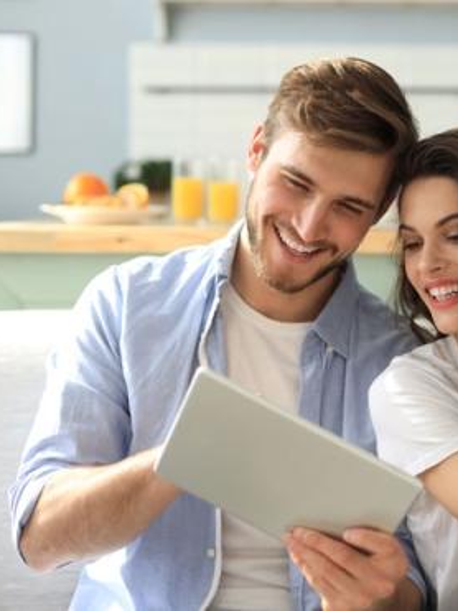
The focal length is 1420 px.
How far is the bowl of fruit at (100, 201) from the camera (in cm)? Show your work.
Edge pixels: (40, 205), (161, 211)
Real size ≈ 30.5 cm
Size in pixels = sqrt((161 - 40)^2 + (211 - 205)^2) = 121 px
Distance = focal length * real size / size in pixels = 1420 * 30.5 / 121 = 357.9 cm
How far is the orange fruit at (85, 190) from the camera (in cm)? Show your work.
Edge pixels: (63, 191), (110, 191)
Real size ≈ 12.0 cm
Size in pixels = 110 - 63 = 47 px
Distance = focal length * real size / size in pixels = 1420 * 12.0 / 47 = 362.6 cm
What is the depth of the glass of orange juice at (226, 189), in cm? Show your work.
Edge pixels: (227, 161), (220, 224)
Real size ≈ 17.0 cm
Size in pixels = sqrt((227 - 220)^2 + (224 - 161)^2) = 63 px
Distance = focal length * real size / size in pixels = 1420 * 17.0 / 63 = 383.2 cm
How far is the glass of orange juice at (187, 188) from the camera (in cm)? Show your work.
Edge pixels: (187, 160), (186, 223)
Real size ≈ 17.5 cm
Size in pixels = sqrt((187 - 186)^2 + (223 - 160)^2) = 63 px
Distance = focal length * real size / size in pixels = 1420 * 17.5 / 63 = 394.4 cm
